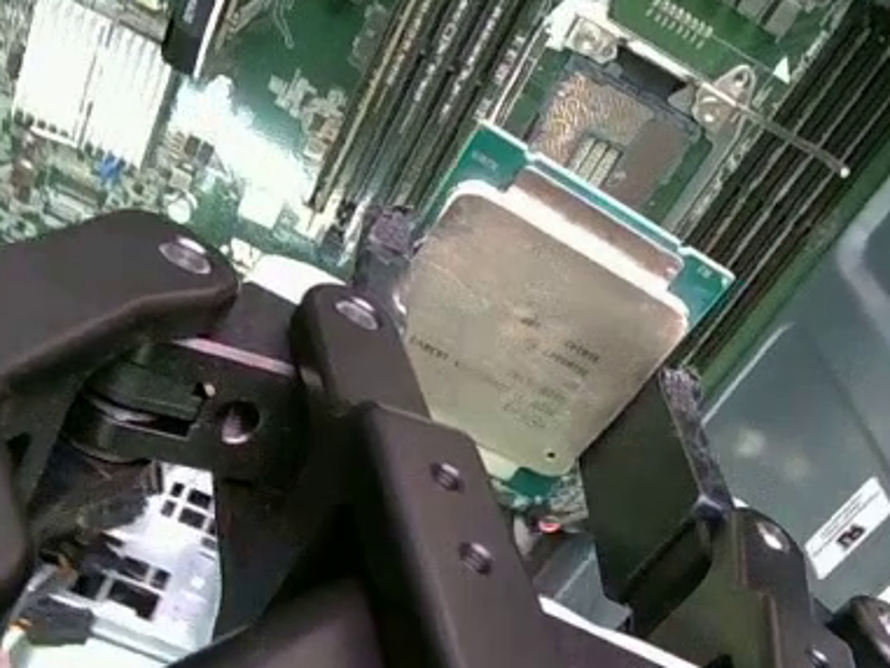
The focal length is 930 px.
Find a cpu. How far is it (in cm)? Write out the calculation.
Position in the image: (540, 337)
Endpoints: (416, 239), (642, 383)
Apparent size = √((642 - 416)² + (383 - 239)²) = 268 px
True size ≈ 4.3 cm
Distance = focal length · true size / apparent size = 930 · 4.3 / 268 = 14.9 cm
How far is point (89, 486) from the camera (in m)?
0.098
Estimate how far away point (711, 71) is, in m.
0.296
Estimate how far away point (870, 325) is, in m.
0.295
